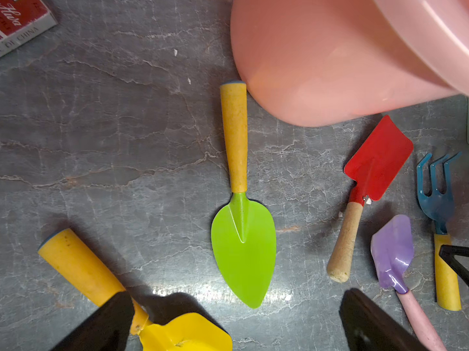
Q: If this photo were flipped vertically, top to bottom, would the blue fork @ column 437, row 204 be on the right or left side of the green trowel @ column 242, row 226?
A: right
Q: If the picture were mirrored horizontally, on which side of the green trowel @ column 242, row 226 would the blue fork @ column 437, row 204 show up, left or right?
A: left
